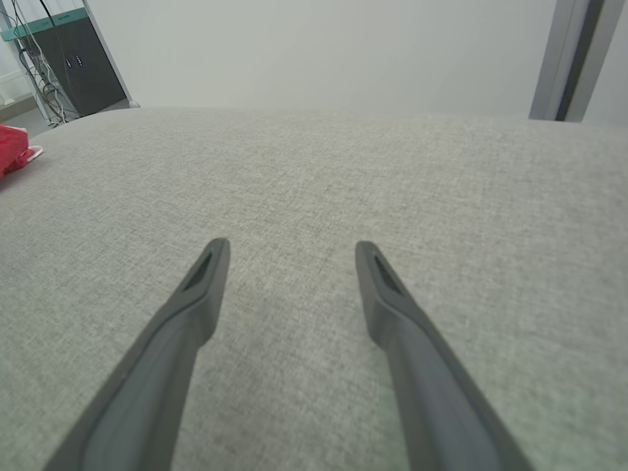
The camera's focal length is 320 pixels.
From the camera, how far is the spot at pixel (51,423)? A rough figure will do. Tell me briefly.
The depth of the spot at pixel (51,423) is 4 in.
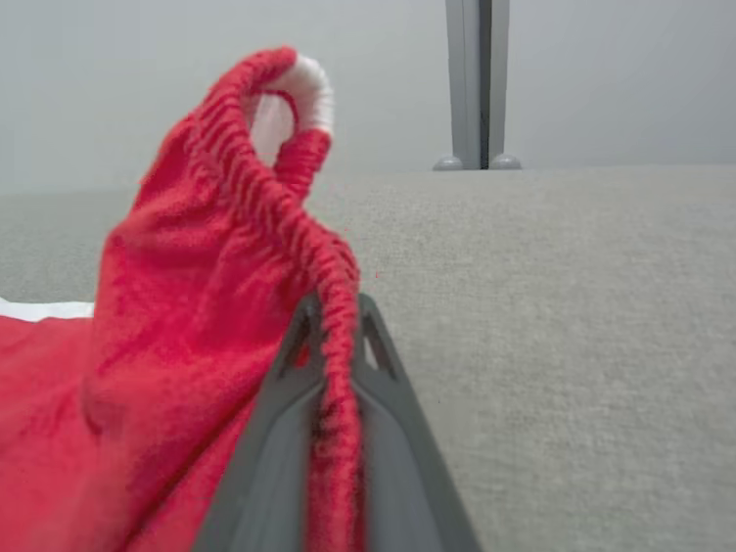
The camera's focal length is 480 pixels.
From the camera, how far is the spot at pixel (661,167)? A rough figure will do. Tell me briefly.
The depth of the spot at pixel (661,167) is 13 in.
